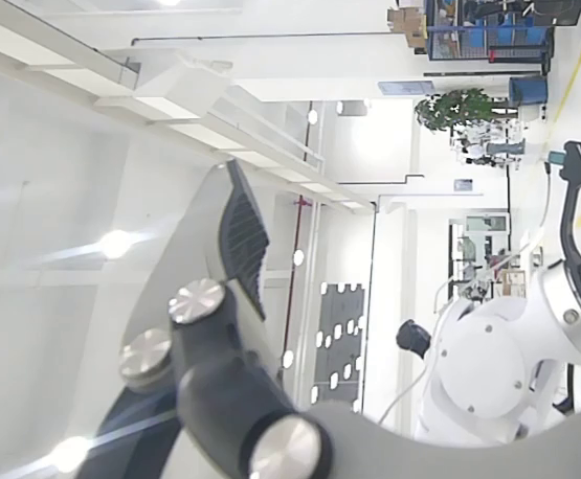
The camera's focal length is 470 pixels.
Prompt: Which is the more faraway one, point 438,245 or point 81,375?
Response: It's point 438,245.

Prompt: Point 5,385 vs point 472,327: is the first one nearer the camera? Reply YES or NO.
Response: NO

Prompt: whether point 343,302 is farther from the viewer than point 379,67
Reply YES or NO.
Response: YES

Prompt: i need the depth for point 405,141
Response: Approximately 6.93 m.

